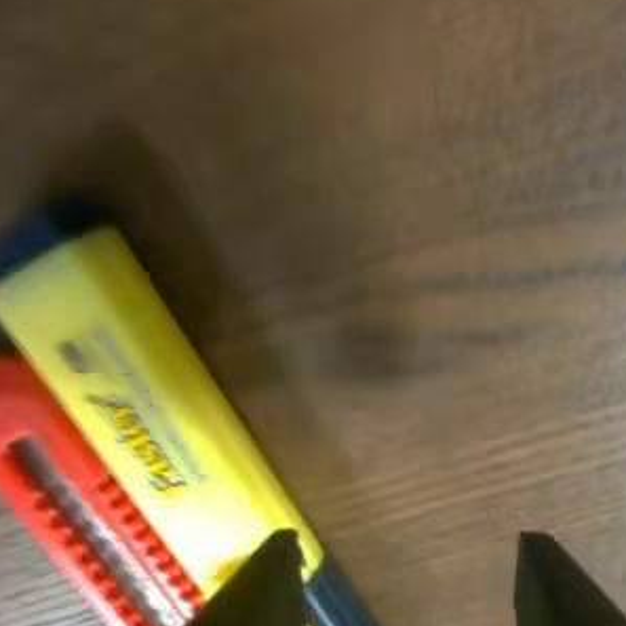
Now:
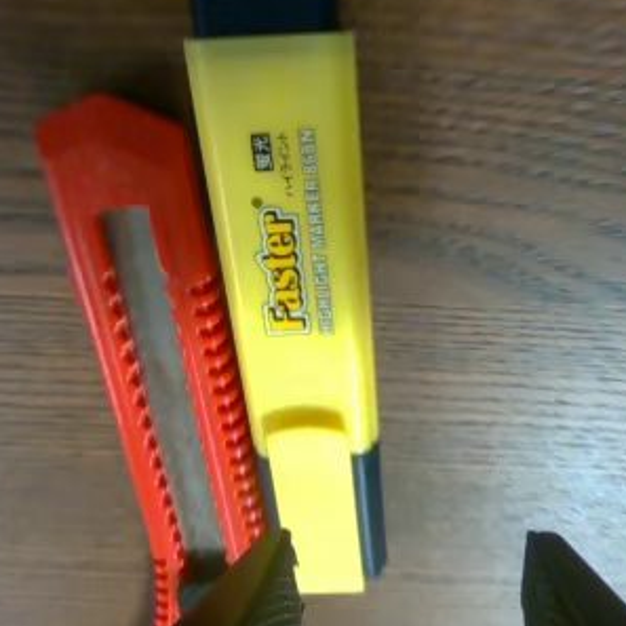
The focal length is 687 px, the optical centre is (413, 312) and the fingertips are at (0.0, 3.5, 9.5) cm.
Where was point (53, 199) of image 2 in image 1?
out of view
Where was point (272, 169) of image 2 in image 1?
[90, 368]
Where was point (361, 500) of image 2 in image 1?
out of view
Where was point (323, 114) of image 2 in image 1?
[100, 309]
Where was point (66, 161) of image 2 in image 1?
out of view
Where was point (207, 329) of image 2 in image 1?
[127, 515]
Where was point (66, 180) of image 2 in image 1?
out of view
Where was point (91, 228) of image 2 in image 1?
[2, 464]
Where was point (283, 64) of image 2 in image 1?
[49, 281]
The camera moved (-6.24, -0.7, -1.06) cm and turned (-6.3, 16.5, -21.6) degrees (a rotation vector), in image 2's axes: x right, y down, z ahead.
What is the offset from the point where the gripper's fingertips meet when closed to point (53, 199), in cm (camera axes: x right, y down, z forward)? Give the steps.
In image 1: out of view, so can't triangulate
Estimated depth ≈ 11.5 cm
Right of the camera = (x - centre x) · depth / focal length = (53 - 413) · 11.5 / 687 = -6.0 cm
Down from the camera = (y - centre y) · depth / focal length = (199 - 312) · 11.5 / 687 = -1.9 cm
From the fingertips = (right, down, depth) - fingertips = (-6.0, -1.9, 11.5) - (0.0, 3.5, 9.5) = (-6.0, -5.4, 2.0) cm
Between the fingers? no
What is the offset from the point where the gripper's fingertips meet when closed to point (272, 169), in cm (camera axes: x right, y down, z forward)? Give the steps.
In image 1: (90, 368)
Lens distortion: small
Without the rotation = (90, 368) rotated by (6.3, -16.5, 21.6) degrees = (-179, 105)
Parallax in x = -179 - 272 = -451 px
Pixels from centre = -179 - 413 = -592 px
Depth = (focal length · move right - pixels from centre · move ahead) / parallax = (687 · (-6.24) - (-592) · (-1.06)) / (-451) = (-4286.88 - 627.52) / (-451) = -4914.4 / (-451) = 10.9 cm
Right of the camera = (x - centre x) · depth / focal length = (272 - 413) · 10.9 / 687 = -2.2 cm
Down from the camera = (y - centre y) · depth / focal length = (169 - 312) · 10.9 / 687 = -2.3 cm
From the fingertips = (right, down, depth) - fingertips = (-2.2, -2.3, 10.9) - (0.0, 3.5, 9.5) = (-2.2, -5.8, 1.4) cm
Between the fingers? no
